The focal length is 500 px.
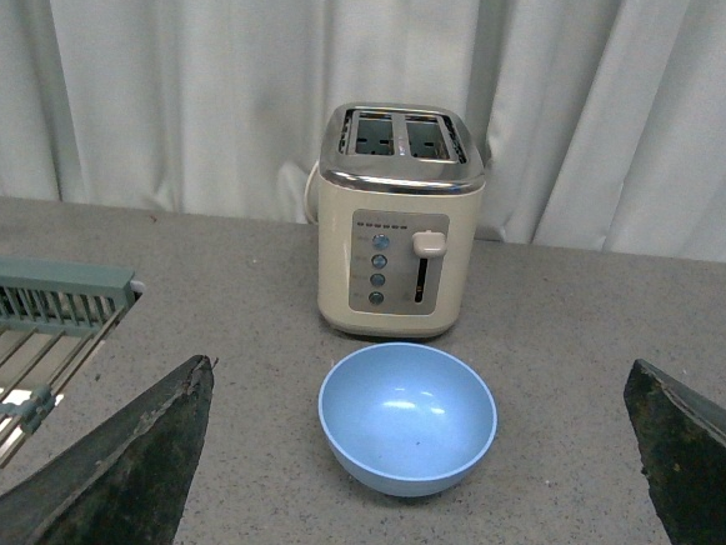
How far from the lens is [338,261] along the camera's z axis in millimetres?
462

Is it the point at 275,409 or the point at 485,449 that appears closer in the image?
the point at 485,449

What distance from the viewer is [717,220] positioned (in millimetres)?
674

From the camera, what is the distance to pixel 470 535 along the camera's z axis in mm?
350

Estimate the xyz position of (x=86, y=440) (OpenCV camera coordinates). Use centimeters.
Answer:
(-4.1, 2.5, 7.3)

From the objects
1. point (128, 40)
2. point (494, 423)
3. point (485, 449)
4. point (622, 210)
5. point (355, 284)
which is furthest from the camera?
point (622, 210)

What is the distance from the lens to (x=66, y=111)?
2.305 ft

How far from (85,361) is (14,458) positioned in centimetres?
15.0

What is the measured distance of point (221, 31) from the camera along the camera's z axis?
0.615 metres

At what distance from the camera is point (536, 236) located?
2.342ft

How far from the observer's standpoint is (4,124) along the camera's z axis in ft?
2.300

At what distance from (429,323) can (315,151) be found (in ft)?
1.082

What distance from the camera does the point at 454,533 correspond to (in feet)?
1.151

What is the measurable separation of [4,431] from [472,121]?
0.602 meters

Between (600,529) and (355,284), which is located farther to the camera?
(355,284)

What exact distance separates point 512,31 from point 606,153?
0.638ft

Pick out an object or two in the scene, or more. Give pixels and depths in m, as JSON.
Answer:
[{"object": "blue bowl", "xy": [409, 419], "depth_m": 0.430}, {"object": "toaster", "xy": [400, 219], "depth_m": 0.430}]

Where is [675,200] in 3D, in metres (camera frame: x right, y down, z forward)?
(0.418, -0.096, 0.660)
